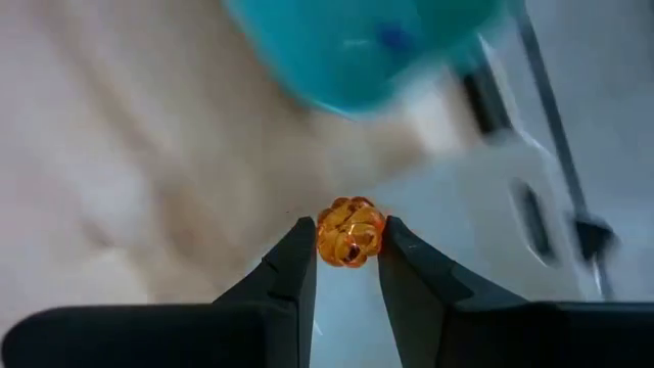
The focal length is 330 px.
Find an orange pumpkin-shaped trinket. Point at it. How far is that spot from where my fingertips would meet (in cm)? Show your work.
Where the fingertips would meet: at (355, 238), depth: about 10.9 cm
Orange pumpkin-shaped trinket: at (348, 233), depth: about 9.8 cm
Forward = object depth - fingertip depth = 9.8 - 10.9 = -1.1 cm
Right of the fingertips: about -0.3 cm
Down from the fingertips: about -0.3 cm
Total distance = sqrt(forward^2 + right^2 + down^2) = sqrt((-1.1)^2 + (-0.3)^2 + (-0.3)^2) = 1.2 cm
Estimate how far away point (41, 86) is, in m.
0.183
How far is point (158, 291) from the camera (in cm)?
20.8
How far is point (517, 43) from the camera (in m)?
0.356
